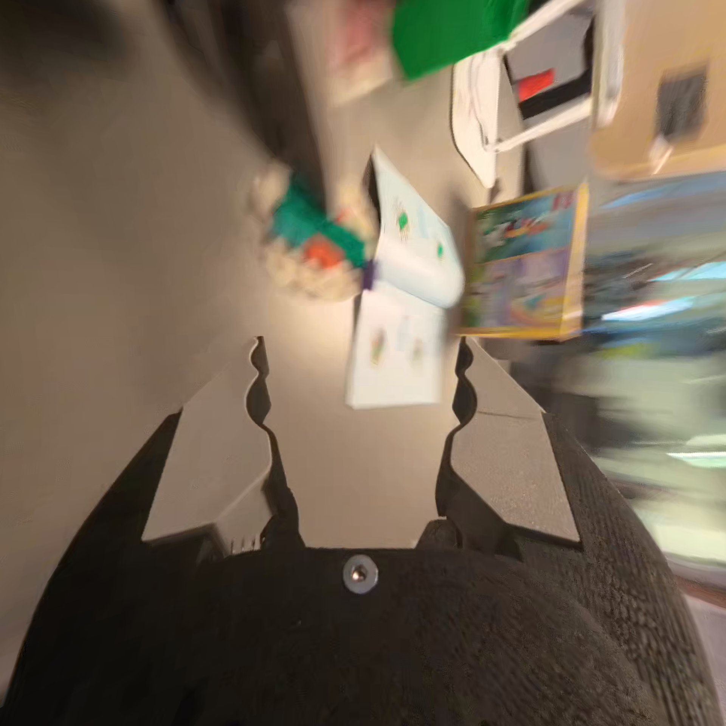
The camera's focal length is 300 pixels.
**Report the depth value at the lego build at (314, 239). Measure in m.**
Approx. 0.121 m

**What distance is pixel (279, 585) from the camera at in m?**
Approx. 0.049 m

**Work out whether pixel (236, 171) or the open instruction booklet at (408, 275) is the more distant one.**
The open instruction booklet at (408, 275)

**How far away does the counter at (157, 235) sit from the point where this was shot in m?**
Approx. 0.155 m

